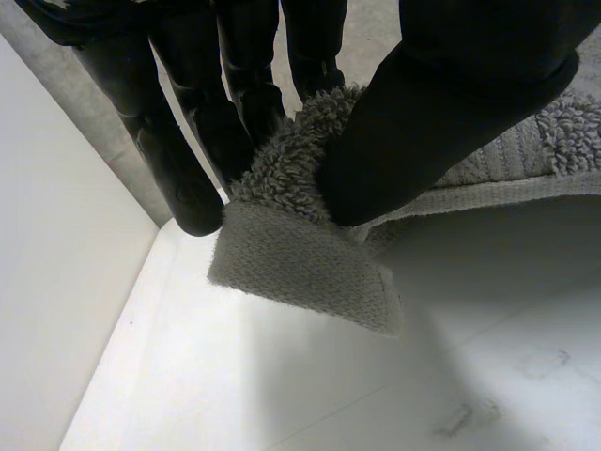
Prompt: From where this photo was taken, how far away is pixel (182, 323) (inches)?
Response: 12.6in

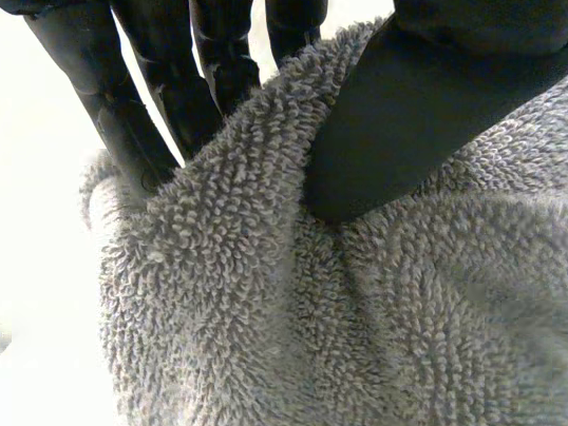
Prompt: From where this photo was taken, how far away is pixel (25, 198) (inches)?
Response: 22.0in

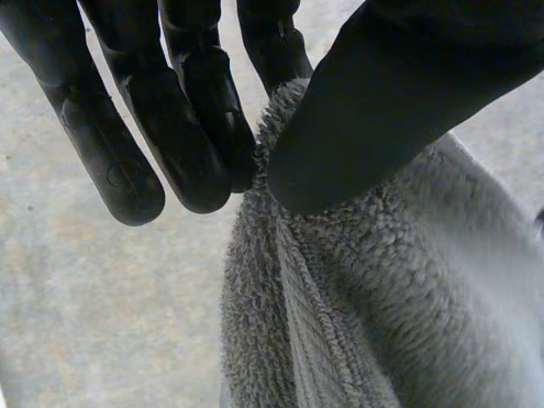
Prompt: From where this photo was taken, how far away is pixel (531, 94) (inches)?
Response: 35.7in

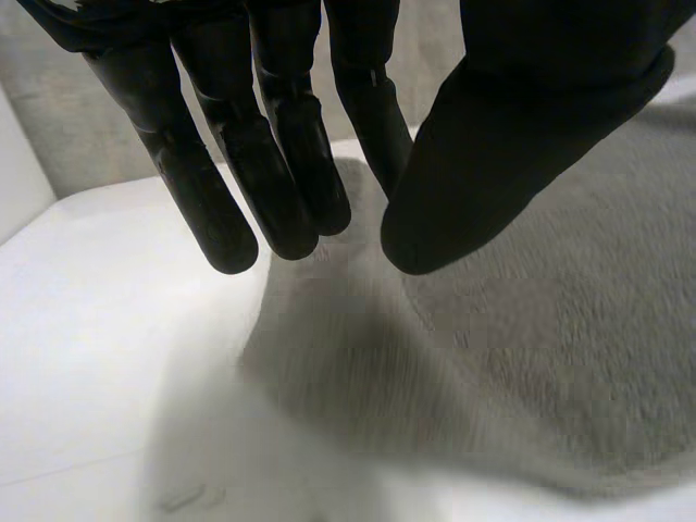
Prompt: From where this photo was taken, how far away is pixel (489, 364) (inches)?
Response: 7.9in

